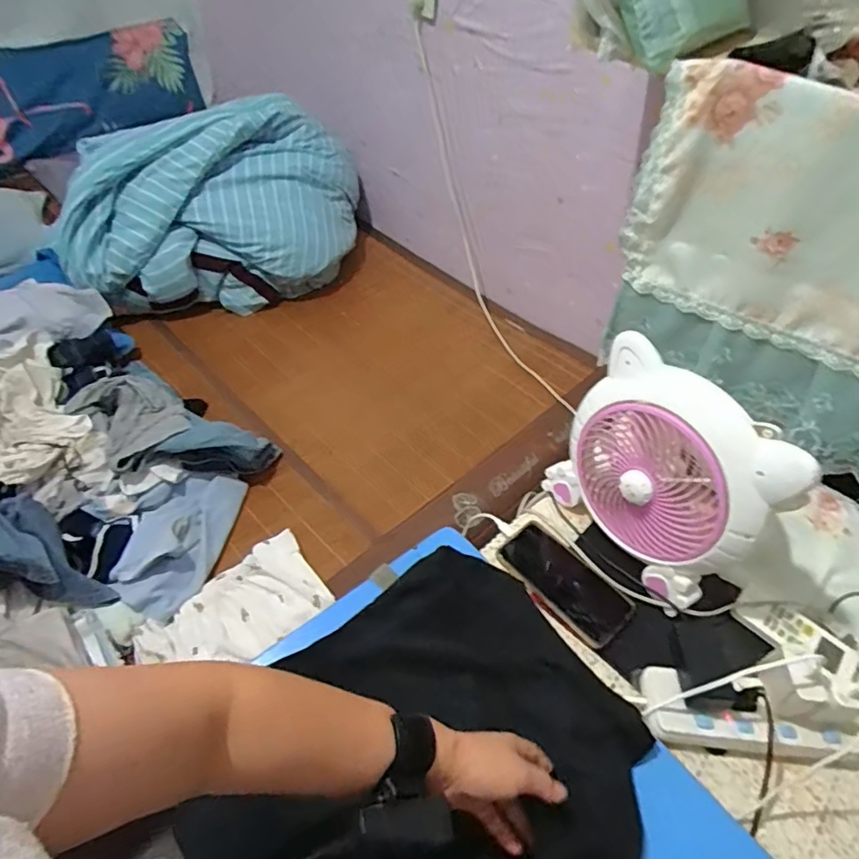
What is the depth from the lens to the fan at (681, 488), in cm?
63.7
